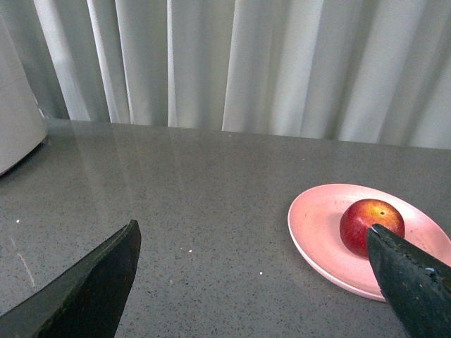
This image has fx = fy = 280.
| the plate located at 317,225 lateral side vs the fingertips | right |
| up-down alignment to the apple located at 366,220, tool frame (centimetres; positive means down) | 16.7 |
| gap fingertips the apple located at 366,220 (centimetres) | 31.9 |
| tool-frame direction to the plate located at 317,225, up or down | down |
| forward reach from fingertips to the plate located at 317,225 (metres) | 0.266 |
